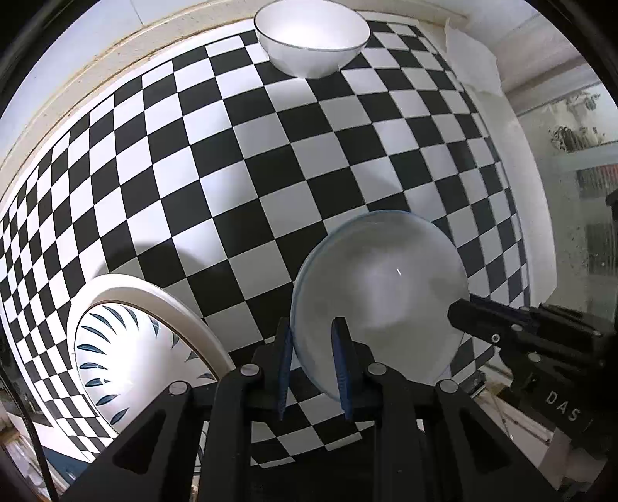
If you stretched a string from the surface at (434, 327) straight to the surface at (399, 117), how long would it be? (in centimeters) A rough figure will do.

20

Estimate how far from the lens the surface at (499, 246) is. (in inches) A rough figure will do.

9

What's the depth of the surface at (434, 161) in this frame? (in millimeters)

210

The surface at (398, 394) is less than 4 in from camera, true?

yep

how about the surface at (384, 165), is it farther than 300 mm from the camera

nope

